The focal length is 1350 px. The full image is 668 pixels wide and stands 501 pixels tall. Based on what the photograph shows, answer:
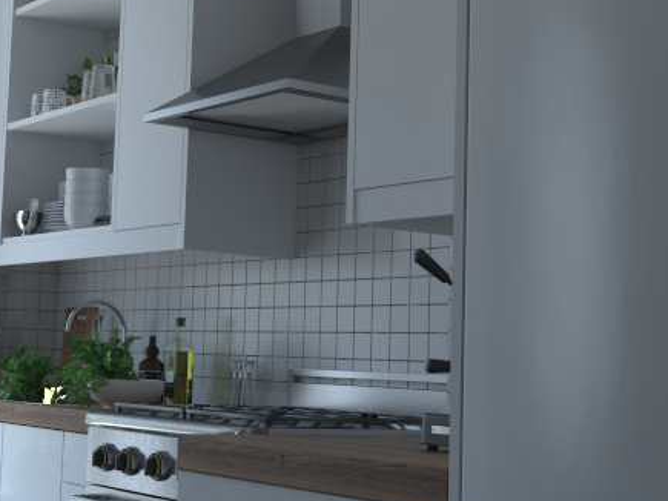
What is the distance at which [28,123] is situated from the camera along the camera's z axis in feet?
14.7

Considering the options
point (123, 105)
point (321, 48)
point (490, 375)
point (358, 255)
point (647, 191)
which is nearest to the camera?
point (647, 191)

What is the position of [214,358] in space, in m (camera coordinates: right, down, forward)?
(-0.37, 0.33, 4.17)

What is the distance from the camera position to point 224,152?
12.3ft

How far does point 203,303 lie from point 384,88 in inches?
61.7

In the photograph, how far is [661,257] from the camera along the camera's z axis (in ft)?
6.13

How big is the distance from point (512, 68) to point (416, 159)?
0.66 m

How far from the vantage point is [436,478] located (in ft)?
7.18

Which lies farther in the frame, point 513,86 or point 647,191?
point 513,86

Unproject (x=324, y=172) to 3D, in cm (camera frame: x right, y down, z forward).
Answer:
(-3, -22, 382)

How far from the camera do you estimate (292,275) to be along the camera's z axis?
3.90m

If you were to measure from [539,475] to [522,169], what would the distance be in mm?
449

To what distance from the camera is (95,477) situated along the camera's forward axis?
3380 millimetres

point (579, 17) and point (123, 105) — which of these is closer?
point (579, 17)

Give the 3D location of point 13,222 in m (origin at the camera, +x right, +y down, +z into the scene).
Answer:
(-1.11, -0.10, 4.60)

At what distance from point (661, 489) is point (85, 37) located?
3427 millimetres

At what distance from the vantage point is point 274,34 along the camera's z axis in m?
3.89

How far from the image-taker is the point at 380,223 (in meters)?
2.94

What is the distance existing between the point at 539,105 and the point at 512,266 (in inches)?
9.6

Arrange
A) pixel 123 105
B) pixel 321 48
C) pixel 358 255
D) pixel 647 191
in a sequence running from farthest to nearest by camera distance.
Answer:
1. pixel 123 105
2. pixel 358 255
3. pixel 321 48
4. pixel 647 191

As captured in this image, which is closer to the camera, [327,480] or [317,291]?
[327,480]

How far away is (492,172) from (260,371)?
1.97 meters

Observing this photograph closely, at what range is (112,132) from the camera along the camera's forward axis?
4.61 m
